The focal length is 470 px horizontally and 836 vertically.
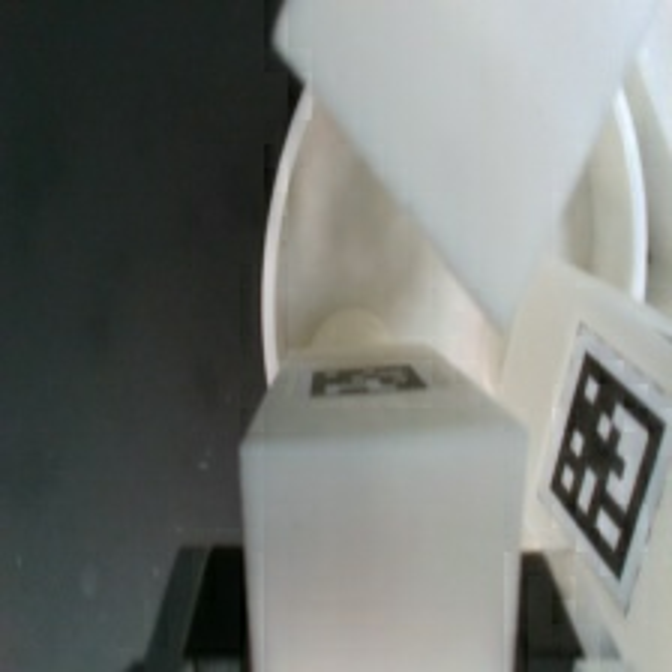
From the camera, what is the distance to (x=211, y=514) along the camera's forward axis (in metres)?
0.16

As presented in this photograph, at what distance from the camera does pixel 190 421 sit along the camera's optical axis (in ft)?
0.51

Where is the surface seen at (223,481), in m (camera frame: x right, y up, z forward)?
(-0.040, -0.029, 0.160)

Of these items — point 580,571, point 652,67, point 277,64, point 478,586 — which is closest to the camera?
point 478,586

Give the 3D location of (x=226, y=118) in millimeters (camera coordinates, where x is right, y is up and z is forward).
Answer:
(-34, 36, 142)

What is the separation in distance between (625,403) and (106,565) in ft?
0.51

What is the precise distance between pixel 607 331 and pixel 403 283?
0.185ft

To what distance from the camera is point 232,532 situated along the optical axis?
0.536 ft

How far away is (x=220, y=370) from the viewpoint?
154mm

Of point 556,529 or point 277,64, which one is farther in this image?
point 277,64

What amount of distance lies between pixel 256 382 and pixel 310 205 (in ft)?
0.14

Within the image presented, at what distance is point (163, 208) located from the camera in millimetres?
145

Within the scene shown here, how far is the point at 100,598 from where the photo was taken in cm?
16.3

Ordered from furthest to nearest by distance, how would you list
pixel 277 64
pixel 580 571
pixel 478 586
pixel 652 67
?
pixel 277 64, pixel 652 67, pixel 580 571, pixel 478 586

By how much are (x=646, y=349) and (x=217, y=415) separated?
0.12 m

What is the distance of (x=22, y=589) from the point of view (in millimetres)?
160

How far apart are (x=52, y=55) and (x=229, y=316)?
0.212 ft

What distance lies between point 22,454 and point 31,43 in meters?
0.07

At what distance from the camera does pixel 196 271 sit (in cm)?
14.9

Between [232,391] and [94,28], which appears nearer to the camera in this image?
[94,28]

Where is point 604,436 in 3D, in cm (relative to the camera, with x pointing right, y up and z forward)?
(5.3, -1.2, 9.6)

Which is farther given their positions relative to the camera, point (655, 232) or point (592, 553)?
point (655, 232)

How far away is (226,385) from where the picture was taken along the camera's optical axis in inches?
6.11
